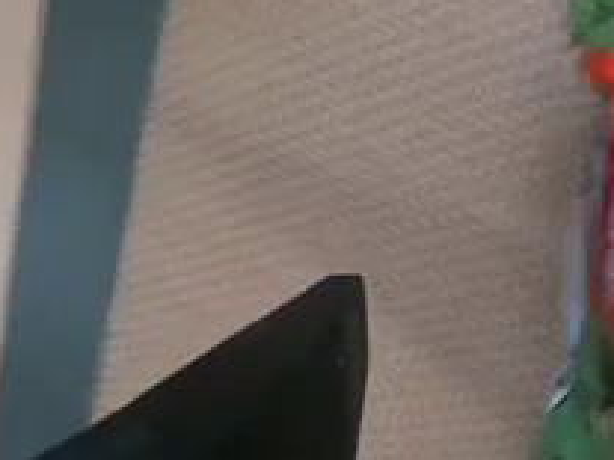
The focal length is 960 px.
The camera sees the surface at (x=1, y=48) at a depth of 18.4 centimetres.
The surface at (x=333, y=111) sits 14.1 centimetres from the camera.
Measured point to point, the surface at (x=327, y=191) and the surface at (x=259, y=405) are 7.3 centimetres apart.
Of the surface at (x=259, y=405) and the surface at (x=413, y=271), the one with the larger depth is the surface at (x=413, y=271).
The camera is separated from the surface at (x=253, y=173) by 15.5 centimetres.
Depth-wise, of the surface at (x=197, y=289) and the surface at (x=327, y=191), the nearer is the surface at (x=327, y=191).
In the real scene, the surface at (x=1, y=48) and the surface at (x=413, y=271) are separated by 9.0 centimetres, point to point.
